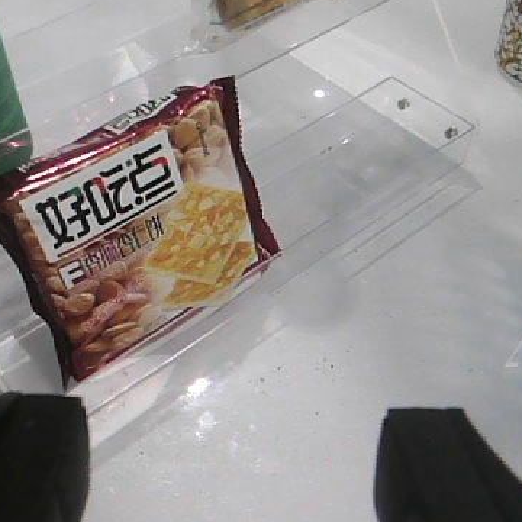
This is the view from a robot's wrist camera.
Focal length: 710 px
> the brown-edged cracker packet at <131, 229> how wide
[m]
Maybe 0.134 meters.
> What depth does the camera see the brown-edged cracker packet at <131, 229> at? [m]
It's roughly 0.358 meters from the lens.
